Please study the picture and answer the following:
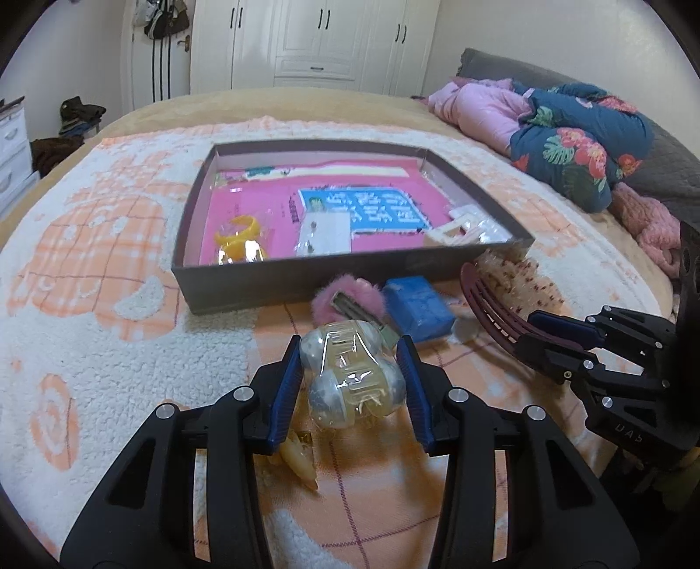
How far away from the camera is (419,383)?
84 mm

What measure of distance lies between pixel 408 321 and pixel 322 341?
5.9 centimetres

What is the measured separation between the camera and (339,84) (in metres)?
2.098

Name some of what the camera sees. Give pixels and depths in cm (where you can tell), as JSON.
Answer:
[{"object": "pink fluffy clip", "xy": [346, 300], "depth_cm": 13.7}, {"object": "yellow bracelet", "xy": [241, 237]}, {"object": "clear plastic-wrapped pearl hair clip", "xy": [352, 377]}, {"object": "blue case", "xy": [418, 313], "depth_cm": 14.3}, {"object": "blanket", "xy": [110, 350]}]

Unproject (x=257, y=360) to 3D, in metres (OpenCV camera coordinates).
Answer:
(-0.048, 0.043, 0.132)

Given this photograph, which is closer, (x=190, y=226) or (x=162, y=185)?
(x=190, y=226)

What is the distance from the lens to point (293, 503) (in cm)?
8.2

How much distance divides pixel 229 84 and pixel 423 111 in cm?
181.6

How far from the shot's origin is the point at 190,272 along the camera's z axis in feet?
0.415

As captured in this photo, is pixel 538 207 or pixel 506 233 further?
pixel 538 207

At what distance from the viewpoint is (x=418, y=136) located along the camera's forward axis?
563mm

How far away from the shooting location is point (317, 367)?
0.310ft

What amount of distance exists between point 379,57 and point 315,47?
63.7 cm

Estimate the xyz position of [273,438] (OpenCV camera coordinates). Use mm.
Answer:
(-21, 44, 63)

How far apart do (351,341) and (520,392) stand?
0.120 metres

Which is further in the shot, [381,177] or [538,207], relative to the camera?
[538,207]

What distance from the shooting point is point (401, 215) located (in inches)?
10.38

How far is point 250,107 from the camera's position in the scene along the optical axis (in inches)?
25.27
